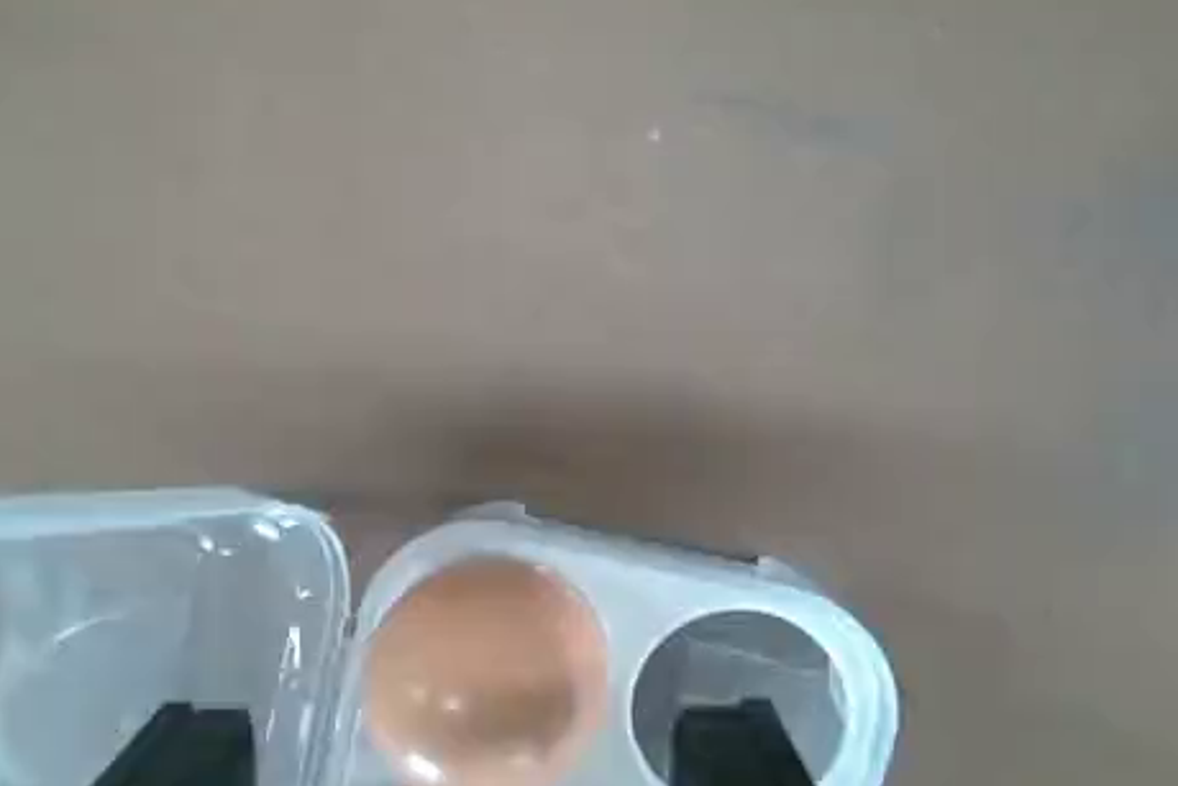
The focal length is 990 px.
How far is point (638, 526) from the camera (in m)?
0.22
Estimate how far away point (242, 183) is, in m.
0.22
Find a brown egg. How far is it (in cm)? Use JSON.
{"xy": [487, 656], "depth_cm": 16.7}
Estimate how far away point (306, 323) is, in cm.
21.9
